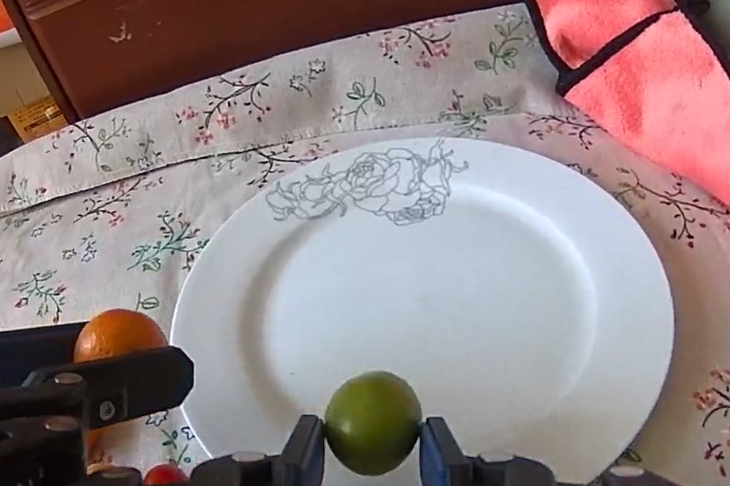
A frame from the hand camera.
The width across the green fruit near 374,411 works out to 0.025 m.
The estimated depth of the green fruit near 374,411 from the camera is 0.140 m.
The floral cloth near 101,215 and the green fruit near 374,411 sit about 0.277 m from each other.
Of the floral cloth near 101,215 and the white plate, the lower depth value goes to the white plate.
